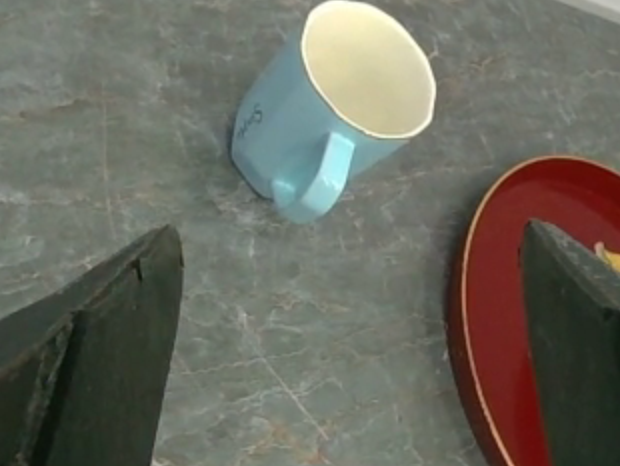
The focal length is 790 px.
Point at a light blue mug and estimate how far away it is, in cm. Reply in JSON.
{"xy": [355, 73], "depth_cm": 43.6}
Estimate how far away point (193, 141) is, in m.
0.460
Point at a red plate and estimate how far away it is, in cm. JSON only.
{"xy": [577, 195], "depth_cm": 63.3}
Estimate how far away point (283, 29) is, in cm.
54.0
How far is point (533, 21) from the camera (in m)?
0.716
